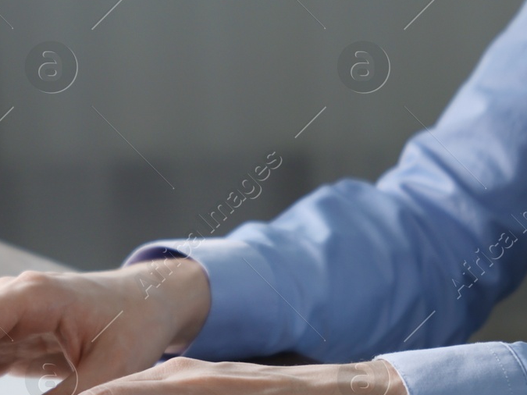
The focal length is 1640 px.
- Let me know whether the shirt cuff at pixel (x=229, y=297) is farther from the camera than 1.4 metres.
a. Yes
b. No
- b.
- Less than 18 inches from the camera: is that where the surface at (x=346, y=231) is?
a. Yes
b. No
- b.
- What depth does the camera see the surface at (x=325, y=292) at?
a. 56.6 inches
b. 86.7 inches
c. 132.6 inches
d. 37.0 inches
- d.
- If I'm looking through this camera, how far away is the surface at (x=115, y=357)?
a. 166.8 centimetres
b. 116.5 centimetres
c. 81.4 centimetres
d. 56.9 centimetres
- c.
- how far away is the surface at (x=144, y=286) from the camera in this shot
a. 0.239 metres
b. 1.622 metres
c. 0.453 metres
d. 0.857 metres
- d.
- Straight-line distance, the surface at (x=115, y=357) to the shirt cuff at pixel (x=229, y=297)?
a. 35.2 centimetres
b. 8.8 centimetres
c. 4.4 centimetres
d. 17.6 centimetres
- b.
